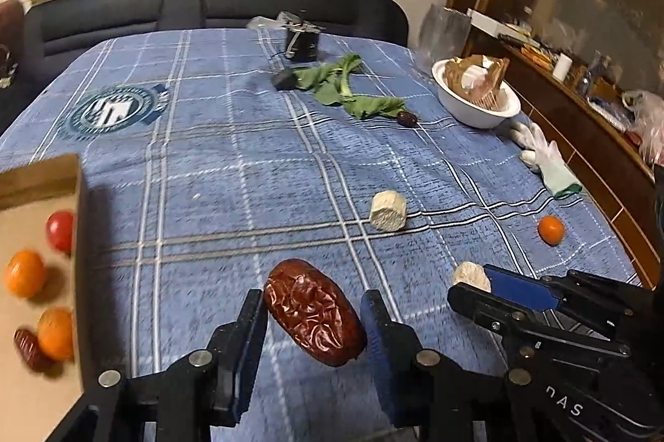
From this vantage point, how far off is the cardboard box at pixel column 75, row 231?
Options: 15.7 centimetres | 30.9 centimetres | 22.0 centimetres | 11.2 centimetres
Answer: 15.7 centimetres
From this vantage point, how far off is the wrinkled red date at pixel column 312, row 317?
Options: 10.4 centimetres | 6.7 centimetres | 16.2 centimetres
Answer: 10.4 centimetres
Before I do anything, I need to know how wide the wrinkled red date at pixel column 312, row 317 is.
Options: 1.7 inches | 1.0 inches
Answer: 1.0 inches
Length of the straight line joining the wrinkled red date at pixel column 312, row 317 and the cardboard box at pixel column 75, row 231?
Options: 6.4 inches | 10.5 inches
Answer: 6.4 inches
